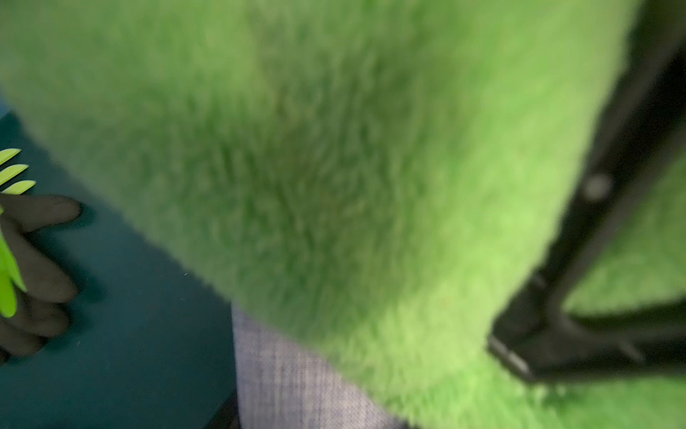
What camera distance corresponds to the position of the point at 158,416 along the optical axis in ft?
0.655

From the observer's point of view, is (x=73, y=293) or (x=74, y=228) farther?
(x=74, y=228)

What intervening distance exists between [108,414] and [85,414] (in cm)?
2.1

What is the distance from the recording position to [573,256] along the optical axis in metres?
0.053

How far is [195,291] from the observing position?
224 mm

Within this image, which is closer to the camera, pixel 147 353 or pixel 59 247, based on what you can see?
pixel 147 353

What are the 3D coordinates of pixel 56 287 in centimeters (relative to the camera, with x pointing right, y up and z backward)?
(-25.1, -4.9, -21.2)

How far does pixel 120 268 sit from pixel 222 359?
0.137 m

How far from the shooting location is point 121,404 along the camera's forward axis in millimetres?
204

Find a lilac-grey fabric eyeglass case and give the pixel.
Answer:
(296, 383)

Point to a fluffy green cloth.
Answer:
(334,167)

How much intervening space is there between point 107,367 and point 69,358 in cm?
4.1

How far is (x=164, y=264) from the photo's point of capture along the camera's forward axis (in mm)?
233

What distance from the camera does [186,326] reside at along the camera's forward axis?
8.51 inches

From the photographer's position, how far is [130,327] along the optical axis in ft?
0.723

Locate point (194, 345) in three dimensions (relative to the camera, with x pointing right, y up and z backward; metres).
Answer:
(-0.128, -0.097, -0.212)

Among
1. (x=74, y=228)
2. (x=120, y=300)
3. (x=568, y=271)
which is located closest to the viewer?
(x=568, y=271)

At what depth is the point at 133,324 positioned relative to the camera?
0.221 metres

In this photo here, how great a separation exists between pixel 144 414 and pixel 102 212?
19.1cm
